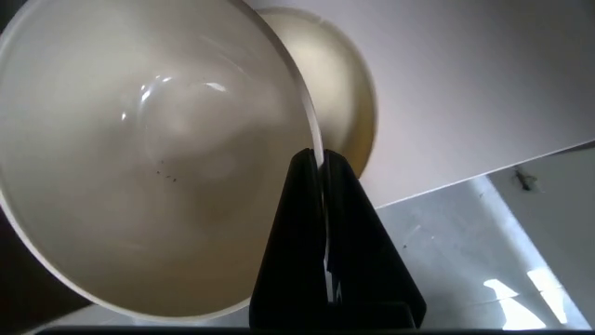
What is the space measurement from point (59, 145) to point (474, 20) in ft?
0.92

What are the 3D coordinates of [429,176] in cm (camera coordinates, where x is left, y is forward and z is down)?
(-9.2, 21.0, 0.7)

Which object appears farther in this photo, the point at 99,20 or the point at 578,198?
the point at 578,198

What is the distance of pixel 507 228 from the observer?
21.61 inches

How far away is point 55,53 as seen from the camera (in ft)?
0.51

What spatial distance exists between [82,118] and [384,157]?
19.6cm

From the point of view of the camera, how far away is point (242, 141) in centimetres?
18.9

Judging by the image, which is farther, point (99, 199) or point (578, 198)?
point (578, 198)

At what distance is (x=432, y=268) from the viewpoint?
583mm

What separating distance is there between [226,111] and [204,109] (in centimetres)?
1.5

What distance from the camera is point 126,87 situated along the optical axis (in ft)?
0.60

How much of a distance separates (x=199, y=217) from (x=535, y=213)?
0.39 meters

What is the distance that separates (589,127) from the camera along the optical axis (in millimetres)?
189

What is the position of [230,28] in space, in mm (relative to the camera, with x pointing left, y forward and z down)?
(33, 153, -69)

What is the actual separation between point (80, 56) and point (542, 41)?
0.28m

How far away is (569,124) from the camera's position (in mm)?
192

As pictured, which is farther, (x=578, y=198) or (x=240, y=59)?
(x=578, y=198)

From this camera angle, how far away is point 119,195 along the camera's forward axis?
186mm

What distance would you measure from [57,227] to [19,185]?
0.090ft

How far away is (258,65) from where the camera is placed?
0.535 feet

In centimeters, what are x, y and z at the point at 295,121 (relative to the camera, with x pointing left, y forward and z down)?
(0.0, 16.3, -2.4)
